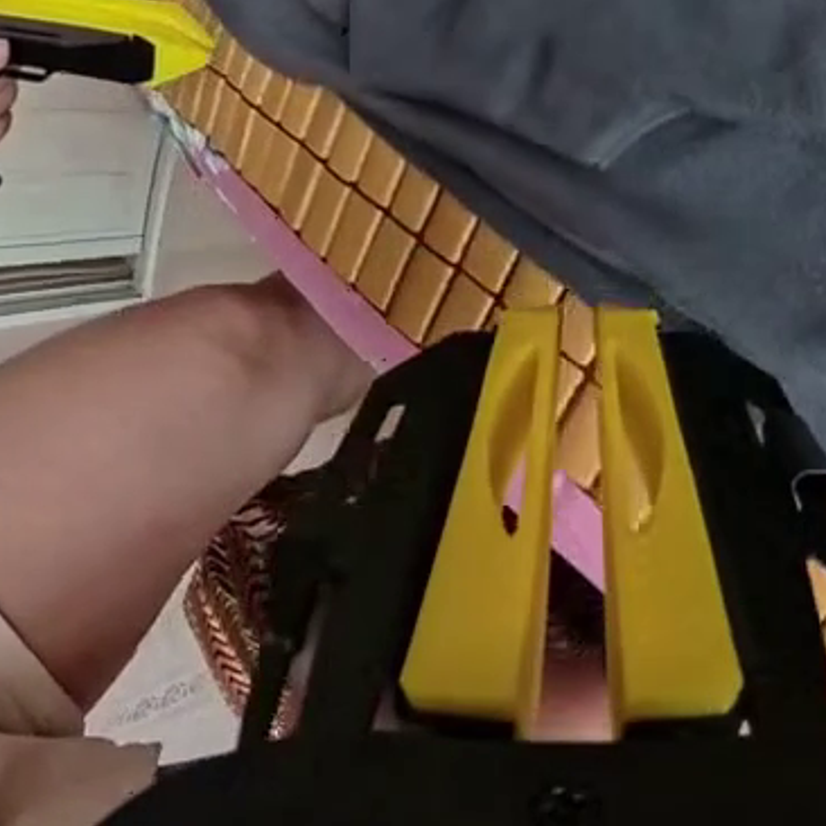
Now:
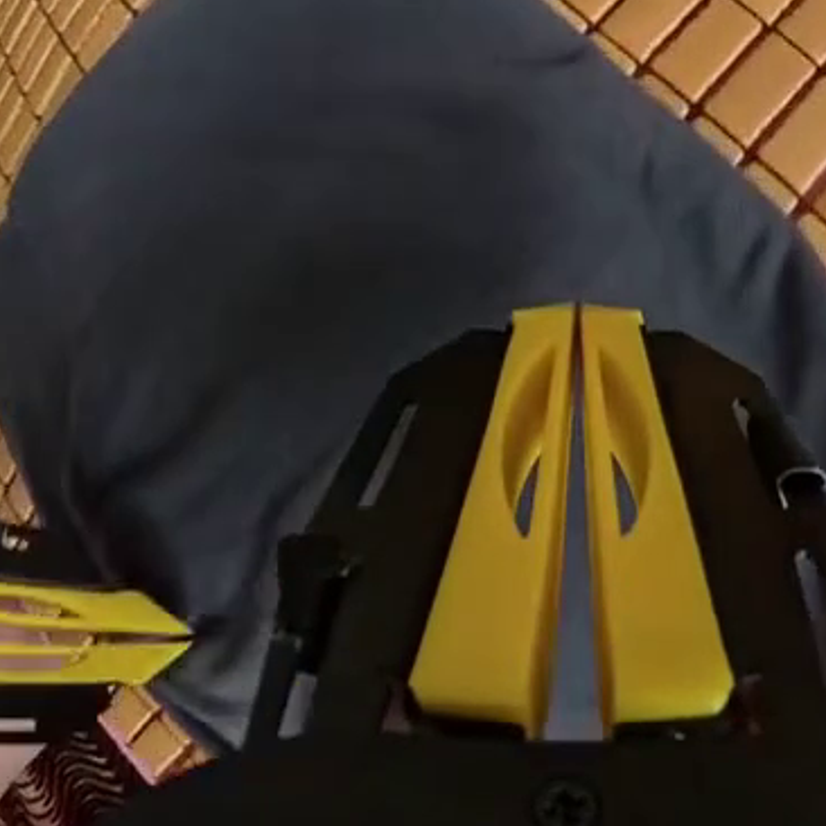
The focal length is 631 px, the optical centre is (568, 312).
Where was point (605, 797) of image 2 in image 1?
on the gripper
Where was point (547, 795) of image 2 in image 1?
on the gripper
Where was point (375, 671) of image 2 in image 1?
on the gripper
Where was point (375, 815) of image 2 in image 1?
on the gripper
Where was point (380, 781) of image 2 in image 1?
on the gripper
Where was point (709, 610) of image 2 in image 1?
on the gripper
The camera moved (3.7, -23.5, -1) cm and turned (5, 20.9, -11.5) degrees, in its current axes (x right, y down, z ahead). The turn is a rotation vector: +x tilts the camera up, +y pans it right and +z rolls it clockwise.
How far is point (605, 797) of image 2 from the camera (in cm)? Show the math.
Same point in image 1: it moves with the camera, so can't triangulate
Depth by eye: about 4.4 cm
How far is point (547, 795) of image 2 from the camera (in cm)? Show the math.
Same point in image 1: it moves with the camera, so can't triangulate
Depth by eye: about 4.5 cm
